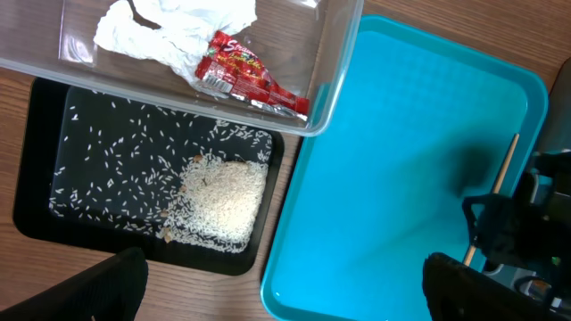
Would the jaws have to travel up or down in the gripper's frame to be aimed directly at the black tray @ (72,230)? down
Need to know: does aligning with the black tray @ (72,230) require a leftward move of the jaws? yes
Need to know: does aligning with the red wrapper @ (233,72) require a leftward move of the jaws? yes
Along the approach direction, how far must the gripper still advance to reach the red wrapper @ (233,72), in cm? 26.4
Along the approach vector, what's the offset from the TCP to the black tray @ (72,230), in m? 0.207
